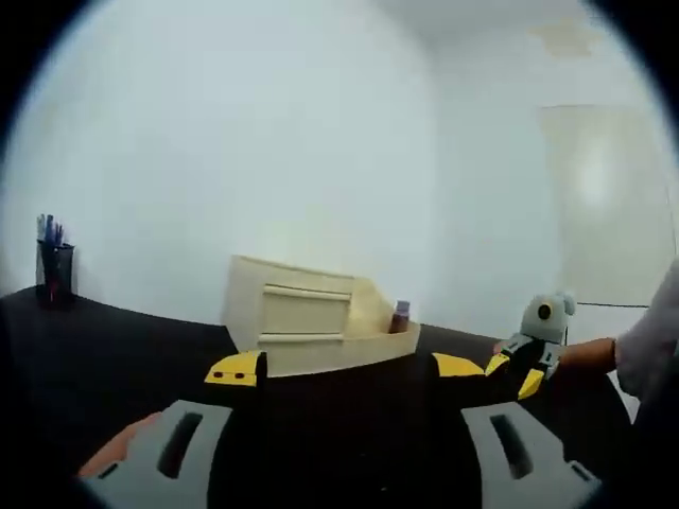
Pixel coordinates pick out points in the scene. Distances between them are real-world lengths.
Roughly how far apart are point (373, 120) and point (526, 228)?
61.2 centimetres

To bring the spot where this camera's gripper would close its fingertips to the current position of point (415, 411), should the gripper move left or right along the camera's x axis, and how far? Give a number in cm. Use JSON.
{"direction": "right", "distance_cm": 8.6}

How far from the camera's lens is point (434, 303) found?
2.616 ft

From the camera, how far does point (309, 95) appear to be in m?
0.482

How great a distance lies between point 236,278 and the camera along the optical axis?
0.343 meters

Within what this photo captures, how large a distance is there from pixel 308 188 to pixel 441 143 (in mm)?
704

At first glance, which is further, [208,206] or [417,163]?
[417,163]

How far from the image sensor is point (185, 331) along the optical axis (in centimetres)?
30.1

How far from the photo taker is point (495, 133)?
64.2 centimetres

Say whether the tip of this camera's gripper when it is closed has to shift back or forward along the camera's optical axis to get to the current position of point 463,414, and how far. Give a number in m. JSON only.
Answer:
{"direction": "back", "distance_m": 0.074}

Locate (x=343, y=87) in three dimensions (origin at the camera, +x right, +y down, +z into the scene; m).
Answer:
(-0.002, -0.508, 0.544)

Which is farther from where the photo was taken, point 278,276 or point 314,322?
point 314,322

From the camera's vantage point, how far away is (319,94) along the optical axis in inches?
19.70

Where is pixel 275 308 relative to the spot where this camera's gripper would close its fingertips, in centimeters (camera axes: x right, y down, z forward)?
(-7.8, 1.2, 12.7)

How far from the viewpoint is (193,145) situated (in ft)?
1.102

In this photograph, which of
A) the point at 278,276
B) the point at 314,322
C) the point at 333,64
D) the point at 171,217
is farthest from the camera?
the point at 333,64

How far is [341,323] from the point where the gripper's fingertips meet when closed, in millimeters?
195

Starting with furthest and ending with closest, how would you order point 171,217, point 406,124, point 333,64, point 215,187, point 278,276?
point 406,124
point 333,64
point 215,187
point 171,217
point 278,276

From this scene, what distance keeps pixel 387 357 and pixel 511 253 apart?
0.552 meters

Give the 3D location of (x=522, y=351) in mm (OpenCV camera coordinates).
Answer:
(244, 132, 212)

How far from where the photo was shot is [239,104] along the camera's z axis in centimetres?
38.0

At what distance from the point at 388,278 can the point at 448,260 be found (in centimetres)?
27.5

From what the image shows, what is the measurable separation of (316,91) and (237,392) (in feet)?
2.153

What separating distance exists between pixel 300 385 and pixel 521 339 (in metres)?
0.312

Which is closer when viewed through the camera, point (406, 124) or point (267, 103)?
point (267, 103)

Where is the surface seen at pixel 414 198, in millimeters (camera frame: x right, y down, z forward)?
(248, -197, 747)

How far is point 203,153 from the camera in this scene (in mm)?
351
